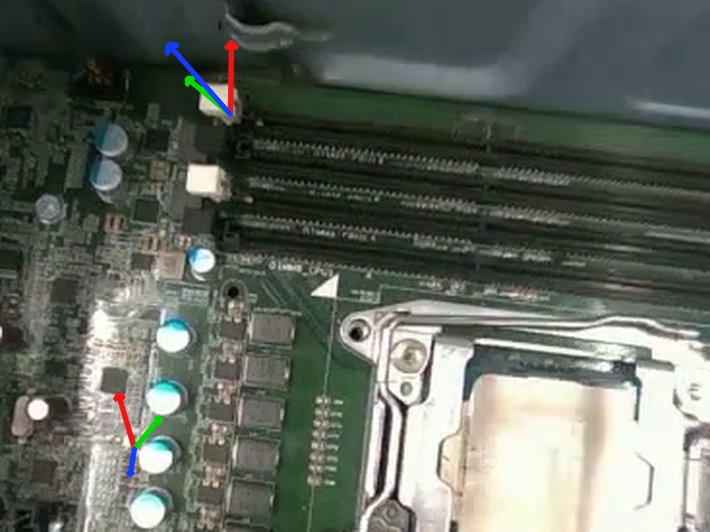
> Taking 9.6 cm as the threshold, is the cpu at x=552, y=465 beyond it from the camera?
Yep
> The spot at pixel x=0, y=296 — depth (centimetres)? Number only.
19
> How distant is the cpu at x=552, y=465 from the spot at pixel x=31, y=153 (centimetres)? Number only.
15
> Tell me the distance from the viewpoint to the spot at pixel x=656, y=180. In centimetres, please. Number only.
21
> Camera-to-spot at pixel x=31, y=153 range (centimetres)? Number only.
20
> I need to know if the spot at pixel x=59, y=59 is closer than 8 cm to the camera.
Nope
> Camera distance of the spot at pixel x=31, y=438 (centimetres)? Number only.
18
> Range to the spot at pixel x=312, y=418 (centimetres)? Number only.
19
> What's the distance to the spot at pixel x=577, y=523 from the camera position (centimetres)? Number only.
18
